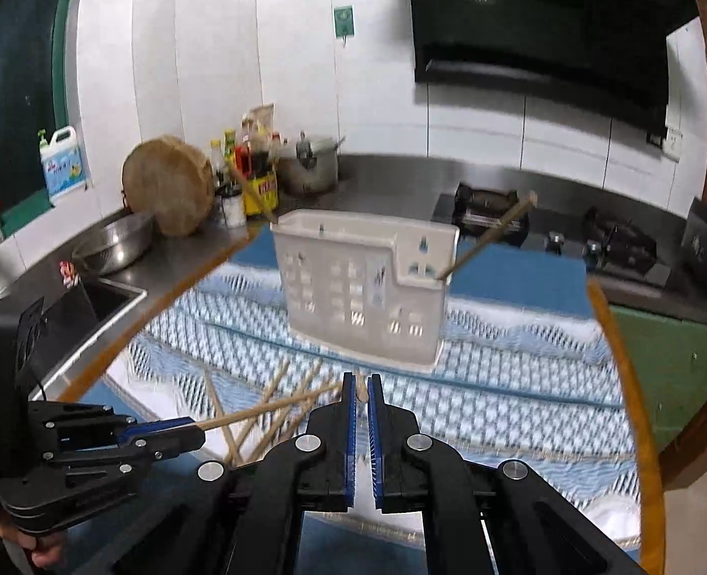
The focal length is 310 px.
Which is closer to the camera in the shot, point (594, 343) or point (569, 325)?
point (594, 343)

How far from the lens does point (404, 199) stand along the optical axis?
95.6 cm

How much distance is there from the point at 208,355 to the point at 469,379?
322 millimetres

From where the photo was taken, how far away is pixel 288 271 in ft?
1.140

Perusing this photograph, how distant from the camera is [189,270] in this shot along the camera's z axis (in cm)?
62.5

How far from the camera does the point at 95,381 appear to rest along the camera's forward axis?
12.84 inches

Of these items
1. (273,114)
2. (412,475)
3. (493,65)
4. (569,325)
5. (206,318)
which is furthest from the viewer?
(273,114)

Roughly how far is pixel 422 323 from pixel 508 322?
0.565 feet

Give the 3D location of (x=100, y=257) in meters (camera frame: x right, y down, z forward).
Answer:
(-0.653, -0.089, 0.605)

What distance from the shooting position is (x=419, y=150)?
100.6 cm

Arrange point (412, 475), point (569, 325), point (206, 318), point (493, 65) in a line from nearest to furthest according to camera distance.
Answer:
point (412, 475) < point (569, 325) < point (206, 318) < point (493, 65)

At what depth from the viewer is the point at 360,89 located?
3.109ft

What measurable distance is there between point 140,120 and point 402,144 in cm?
95.1

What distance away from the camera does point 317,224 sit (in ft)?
1.200

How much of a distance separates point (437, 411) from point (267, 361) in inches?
8.14

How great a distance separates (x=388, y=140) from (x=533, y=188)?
53.6 centimetres

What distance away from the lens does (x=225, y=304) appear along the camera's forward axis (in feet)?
1.500

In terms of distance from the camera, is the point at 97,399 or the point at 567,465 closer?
the point at 567,465

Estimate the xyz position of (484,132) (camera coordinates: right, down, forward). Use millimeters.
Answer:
(435, -527, 889)

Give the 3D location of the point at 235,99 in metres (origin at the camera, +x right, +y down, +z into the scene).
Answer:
(-0.431, -0.691, 0.928)

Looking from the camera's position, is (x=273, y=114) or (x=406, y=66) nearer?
(x=406, y=66)

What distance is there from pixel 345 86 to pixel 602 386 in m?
1.137

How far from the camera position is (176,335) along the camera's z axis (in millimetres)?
403
